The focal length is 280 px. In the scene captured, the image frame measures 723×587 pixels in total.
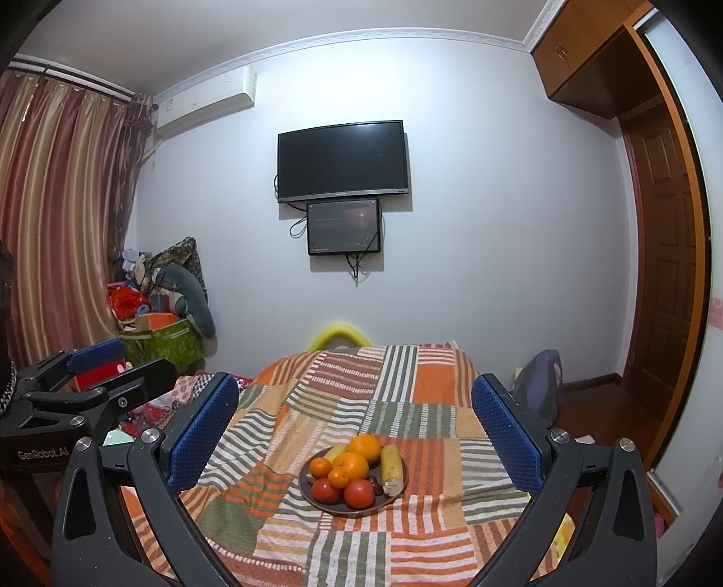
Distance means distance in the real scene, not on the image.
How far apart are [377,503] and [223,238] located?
1.682 m

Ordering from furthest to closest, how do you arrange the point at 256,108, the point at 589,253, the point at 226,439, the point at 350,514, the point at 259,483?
the point at 256,108
the point at 589,253
the point at 226,439
the point at 259,483
the point at 350,514

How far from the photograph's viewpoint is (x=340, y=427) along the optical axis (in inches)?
23.31

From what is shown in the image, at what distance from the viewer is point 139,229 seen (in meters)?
1.703

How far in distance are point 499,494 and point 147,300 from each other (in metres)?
1.963

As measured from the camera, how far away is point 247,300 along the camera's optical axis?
1656 mm

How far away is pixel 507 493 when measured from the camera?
33.1 cm

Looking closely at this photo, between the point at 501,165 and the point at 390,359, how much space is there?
50.71 inches

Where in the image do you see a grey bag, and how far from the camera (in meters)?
[540, 384], 1.212 meters

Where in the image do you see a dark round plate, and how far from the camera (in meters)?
(312, 499), 0.369 meters

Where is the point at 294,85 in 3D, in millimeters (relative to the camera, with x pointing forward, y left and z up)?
(1381, 381, 1379)

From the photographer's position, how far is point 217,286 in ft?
5.483

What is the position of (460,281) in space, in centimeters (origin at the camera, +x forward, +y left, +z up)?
(146.3, -58.7, 9.8)

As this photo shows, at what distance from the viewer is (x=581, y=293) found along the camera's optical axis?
1.350m

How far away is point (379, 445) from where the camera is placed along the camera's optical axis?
0.473 metres

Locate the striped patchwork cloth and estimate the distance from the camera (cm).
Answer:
(407,416), 62.1 cm

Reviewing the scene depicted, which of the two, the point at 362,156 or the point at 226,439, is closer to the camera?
the point at 226,439

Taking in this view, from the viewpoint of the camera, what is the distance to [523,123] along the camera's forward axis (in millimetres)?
1226

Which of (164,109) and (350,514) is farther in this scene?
(164,109)

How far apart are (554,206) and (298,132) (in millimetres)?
1578
